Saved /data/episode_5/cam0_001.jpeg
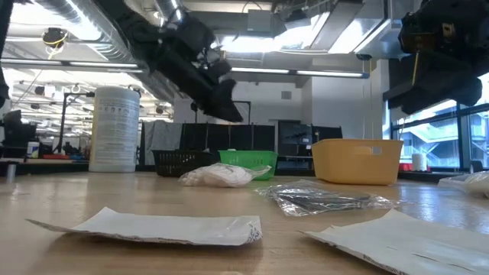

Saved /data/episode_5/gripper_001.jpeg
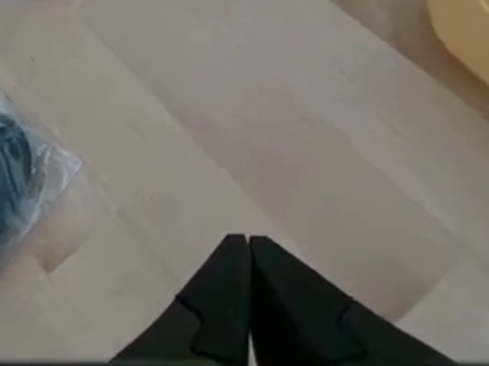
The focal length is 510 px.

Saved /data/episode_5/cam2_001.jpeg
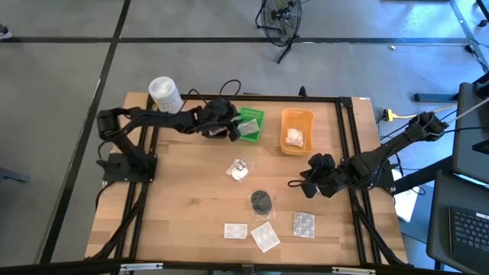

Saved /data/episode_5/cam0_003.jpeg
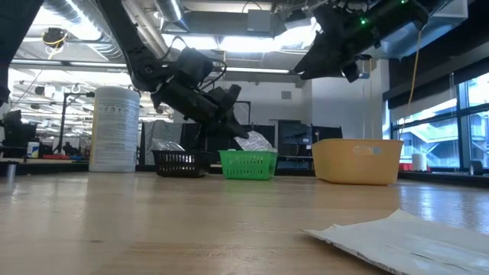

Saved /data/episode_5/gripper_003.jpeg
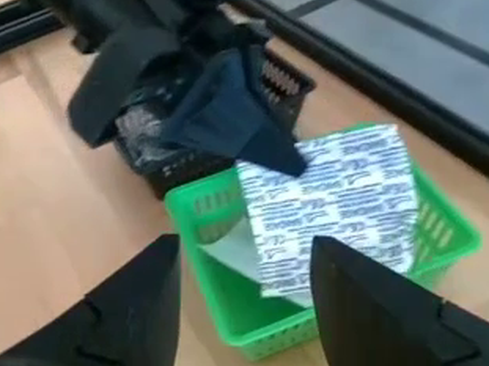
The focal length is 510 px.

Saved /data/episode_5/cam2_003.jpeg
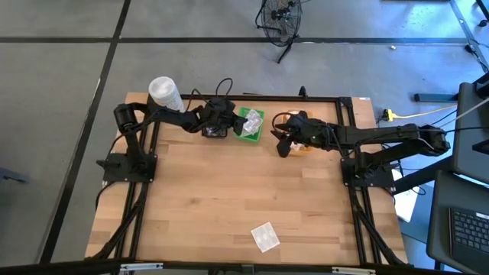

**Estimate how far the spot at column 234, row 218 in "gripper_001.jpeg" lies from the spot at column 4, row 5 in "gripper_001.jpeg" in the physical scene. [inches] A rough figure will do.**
8 in.

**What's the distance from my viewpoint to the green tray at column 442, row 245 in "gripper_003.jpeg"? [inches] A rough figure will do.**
12 in.

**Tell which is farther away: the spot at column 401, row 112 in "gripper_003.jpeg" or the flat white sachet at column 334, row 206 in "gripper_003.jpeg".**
The spot at column 401, row 112 in "gripper_003.jpeg".

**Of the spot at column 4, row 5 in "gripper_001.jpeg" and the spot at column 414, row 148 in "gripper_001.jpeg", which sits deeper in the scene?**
The spot at column 4, row 5 in "gripper_001.jpeg".

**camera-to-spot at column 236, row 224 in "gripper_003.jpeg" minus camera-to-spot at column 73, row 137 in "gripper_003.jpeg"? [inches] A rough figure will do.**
-4 in.

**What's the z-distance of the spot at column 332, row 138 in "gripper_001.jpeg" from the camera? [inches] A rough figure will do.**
9 in.

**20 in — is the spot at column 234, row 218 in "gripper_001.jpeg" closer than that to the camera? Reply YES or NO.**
YES.

